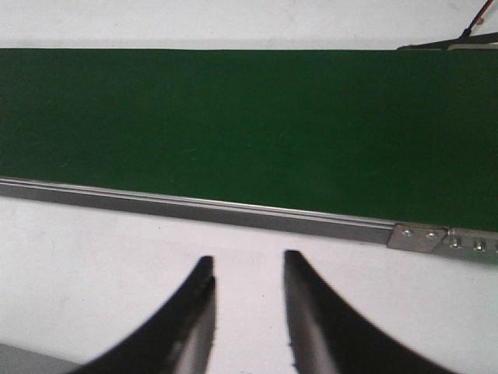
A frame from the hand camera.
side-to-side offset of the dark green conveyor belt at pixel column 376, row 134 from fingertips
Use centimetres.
9.5 cm to the right
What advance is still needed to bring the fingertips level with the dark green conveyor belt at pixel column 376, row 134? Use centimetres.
roughly 19.1 cm
